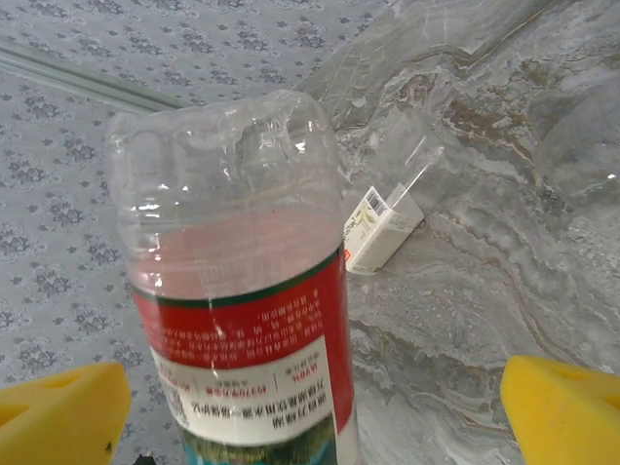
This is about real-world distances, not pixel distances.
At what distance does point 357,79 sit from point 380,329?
1.035 feet

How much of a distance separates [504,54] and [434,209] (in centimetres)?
14.2

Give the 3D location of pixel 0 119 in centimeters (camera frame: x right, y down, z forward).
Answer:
(-49.1, -17.9, 60.0)

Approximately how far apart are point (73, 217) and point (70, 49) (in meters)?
0.27

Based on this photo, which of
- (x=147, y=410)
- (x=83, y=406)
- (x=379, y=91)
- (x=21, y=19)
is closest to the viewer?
(x=83, y=406)

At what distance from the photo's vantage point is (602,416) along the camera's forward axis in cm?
6.3

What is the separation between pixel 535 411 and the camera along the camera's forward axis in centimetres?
8.1

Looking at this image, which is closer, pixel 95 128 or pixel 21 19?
pixel 21 19

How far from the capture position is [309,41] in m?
0.56

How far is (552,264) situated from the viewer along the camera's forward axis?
0.26 meters

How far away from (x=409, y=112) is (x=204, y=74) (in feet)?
1.34

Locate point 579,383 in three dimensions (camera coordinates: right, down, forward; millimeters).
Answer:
(53, 29, 73)

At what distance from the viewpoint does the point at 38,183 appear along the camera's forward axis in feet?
2.02

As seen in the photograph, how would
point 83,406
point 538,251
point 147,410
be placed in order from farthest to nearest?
point 147,410, point 538,251, point 83,406

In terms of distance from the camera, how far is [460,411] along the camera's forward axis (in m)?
0.30

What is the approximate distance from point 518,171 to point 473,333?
132 millimetres

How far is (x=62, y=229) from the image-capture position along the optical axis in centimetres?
62.4

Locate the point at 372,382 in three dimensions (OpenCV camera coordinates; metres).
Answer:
(0.063, 0.152, 0.383)

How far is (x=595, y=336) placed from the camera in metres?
0.23

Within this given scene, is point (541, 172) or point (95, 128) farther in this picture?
point (95, 128)

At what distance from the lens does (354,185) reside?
46.0 cm

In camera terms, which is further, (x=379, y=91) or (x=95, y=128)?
(x=95, y=128)

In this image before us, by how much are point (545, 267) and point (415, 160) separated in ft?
0.54
